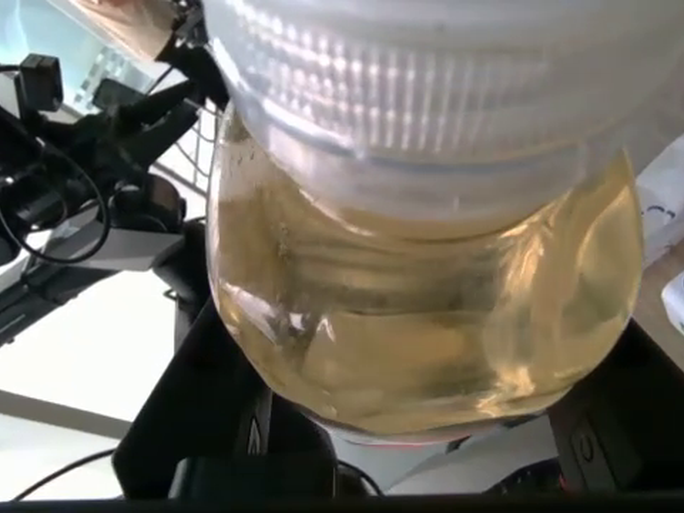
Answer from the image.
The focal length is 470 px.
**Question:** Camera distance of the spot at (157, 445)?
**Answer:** The camera is 7.0 cm from the spot at (157, 445).

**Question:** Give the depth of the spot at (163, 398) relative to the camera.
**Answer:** 7.6 cm, roughly.

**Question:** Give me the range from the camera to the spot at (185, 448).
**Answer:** Somewhere near 7.0 cm.

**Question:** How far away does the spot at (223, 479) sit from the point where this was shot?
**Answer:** Depth: 6.4 cm.

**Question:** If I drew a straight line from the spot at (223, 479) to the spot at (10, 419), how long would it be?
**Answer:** ~169.7 cm

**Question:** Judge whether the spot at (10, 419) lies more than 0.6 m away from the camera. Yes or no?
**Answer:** Yes

